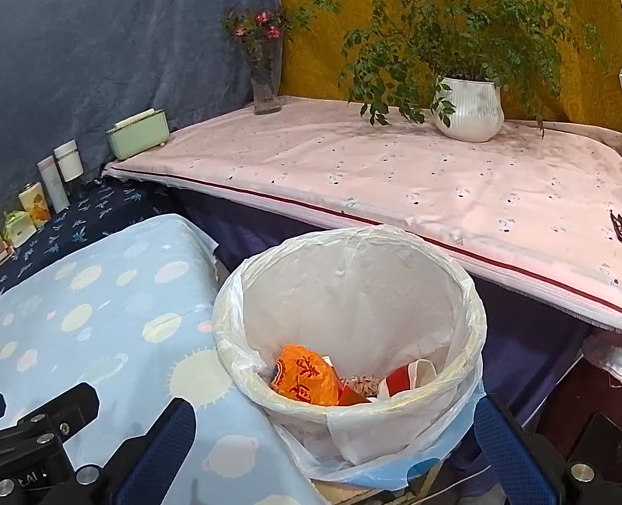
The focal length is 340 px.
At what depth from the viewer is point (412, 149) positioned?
0.62 m

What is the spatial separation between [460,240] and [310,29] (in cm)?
104.2

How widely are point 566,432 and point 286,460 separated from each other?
493 millimetres

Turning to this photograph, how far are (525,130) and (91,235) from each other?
112.4cm

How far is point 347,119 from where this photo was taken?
0.89 m

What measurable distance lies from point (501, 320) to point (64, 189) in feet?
4.16

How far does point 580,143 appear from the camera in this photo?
623mm

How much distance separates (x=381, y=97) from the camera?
631 millimetres

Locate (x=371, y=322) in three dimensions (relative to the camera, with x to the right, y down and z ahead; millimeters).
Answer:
(83, 96, 463)

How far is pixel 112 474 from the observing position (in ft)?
0.20

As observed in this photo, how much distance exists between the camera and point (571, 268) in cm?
27.4

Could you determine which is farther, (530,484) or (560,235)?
(560,235)

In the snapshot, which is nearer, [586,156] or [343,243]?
[343,243]

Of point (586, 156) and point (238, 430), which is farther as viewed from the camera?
point (586, 156)

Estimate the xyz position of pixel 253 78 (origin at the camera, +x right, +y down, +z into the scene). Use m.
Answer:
(-0.210, -0.633, 1.131)

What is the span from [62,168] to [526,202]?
1.23 meters

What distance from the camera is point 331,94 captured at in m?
1.19

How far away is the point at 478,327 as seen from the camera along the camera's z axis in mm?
256

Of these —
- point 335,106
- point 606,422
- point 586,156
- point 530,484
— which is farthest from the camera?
point 335,106

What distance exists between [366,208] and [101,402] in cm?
36.3

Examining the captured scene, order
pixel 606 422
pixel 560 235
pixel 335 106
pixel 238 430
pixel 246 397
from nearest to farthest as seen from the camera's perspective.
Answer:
pixel 238 430
pixel 246 397
pixel 560 235
pixel 606 422
pixel 335 106

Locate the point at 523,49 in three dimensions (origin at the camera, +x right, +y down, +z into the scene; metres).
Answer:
(0.426, -0.451, 0.536)

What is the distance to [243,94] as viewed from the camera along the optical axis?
1.30 metres
